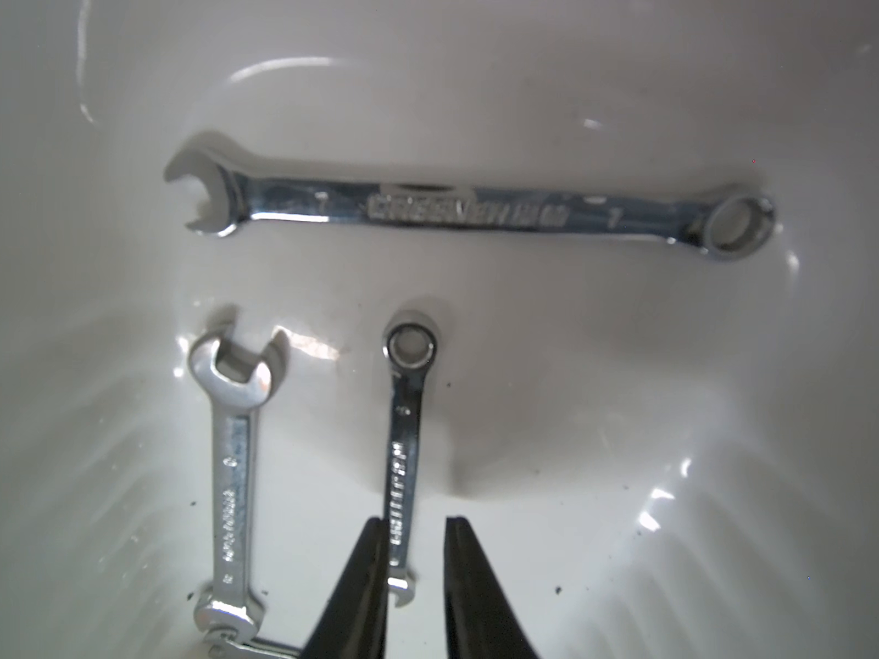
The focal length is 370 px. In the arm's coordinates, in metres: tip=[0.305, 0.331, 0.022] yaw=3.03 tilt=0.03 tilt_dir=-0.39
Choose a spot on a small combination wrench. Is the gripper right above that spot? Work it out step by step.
Small combination wrench: at (404, 433)
Spot straight below the gripper: (409, 502)
Error right in the image ≈ -0.002 m
Error up in the image ≈ 0.023 m
Image right, in the arm's axes = (cos(yaw), sin(yaw)) = (cos(3.03), sin(3.03)) = (-0.994, 0.111)
Image up, in the arm's axes = (-sin(yaw), cos(yaw)) = (-0.111, -0.994)
Move = error right × image right + error up × image up = -0.002 × (-0.994, 0.111) + 0.023 × (-0.111, -0.994) = (-0.001, -0.023) m
New position = tip + move = (0.305, 0.331) + (-0.001, -0.023) = (0.304, 0.308) m
Distance to move = √((-0.001)² + (-0.023)²) = 0.023 m
Lined up (within 0.02 m)? 0.023 ≥ 0.02, so no
